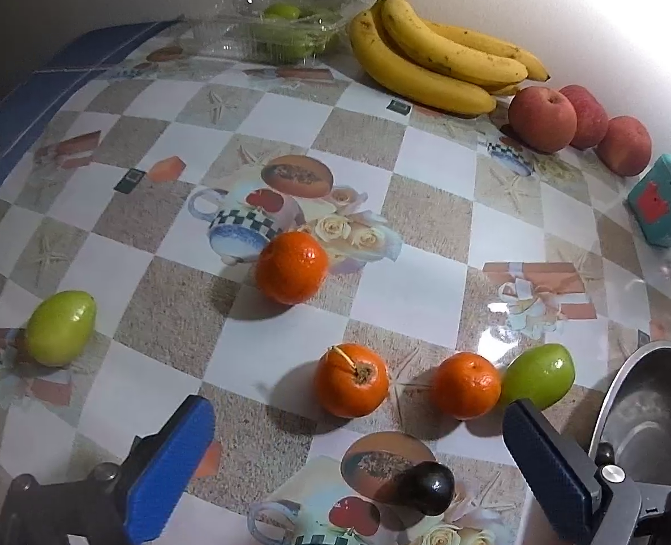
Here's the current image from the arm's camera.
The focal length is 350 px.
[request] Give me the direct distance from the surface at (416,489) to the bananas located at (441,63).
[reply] roughly 0.341 m
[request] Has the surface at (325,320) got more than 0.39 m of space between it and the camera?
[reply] nope
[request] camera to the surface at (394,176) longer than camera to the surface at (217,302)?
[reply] yep
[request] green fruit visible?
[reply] yep
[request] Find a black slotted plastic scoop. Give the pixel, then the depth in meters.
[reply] I don't see any black slotted plastic scoop in this image.
